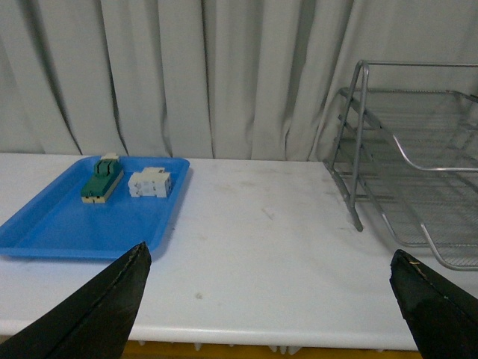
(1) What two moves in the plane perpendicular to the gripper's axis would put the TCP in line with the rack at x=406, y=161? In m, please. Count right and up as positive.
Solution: (+0.219, -0.106)
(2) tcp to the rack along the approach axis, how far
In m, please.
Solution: 0.285
